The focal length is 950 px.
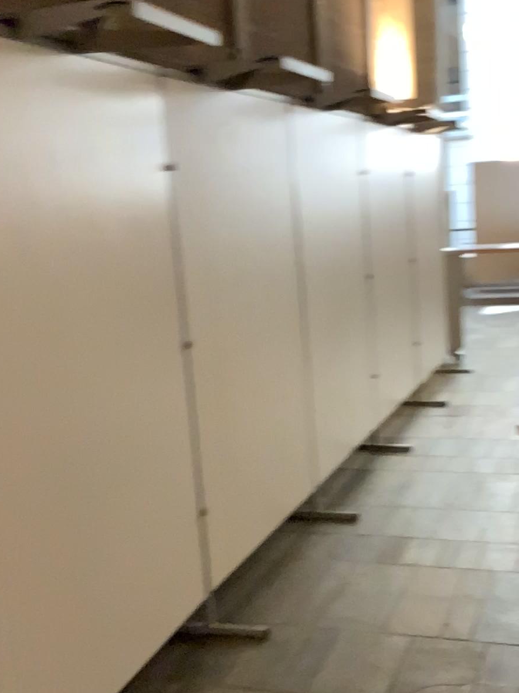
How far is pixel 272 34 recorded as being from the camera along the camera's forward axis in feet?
14.2

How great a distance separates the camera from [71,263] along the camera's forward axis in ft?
8.41

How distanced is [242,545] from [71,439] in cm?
139

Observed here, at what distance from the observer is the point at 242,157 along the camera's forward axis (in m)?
3.72

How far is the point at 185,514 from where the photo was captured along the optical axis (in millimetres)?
3301

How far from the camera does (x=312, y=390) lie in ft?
14.2

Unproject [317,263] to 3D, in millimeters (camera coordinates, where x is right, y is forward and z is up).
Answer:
(265, 4329, 381)

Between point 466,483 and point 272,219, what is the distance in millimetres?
1817

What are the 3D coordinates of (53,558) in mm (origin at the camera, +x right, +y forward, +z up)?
(-530, 2468, -545)

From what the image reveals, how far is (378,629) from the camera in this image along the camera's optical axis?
3.35 m

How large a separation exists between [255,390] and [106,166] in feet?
4.57

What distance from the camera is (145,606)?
9.88ft

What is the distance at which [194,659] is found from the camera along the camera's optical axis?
324cm

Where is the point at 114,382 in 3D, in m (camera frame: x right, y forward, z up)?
(-0.42, 2.80, -0.10)

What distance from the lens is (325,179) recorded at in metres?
4.46
